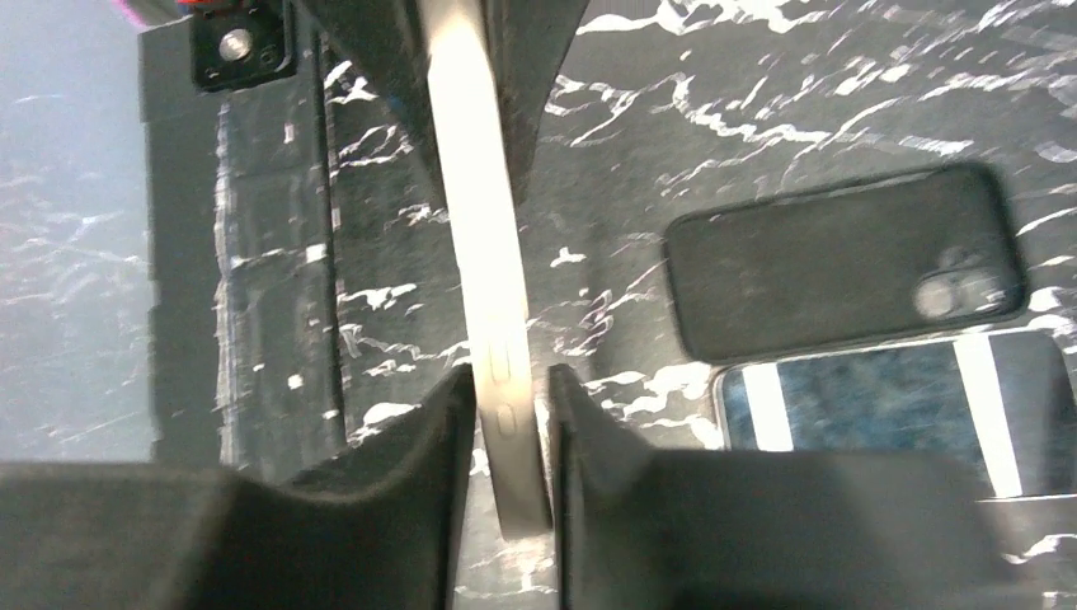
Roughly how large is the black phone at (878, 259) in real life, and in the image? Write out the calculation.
True size: about 15.2 cm
Edges: (673, 298), (1014, 234)
Apparent size = sqrt((1014 - 673)^2 + (298 - 234)^2) = 347 px
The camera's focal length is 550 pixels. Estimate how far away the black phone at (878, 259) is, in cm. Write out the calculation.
Distance = focal length * true size / apparent size = 550 * 15.2 / 347 = 24.1 cm
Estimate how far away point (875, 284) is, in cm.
25.3
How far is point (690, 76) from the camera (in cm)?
28.7
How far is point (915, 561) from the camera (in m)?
0.03
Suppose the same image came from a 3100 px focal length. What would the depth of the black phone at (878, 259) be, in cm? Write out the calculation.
Distance = focal length * true size / apparent size = 3100 * 15.2 / 347 = 135.8 cm
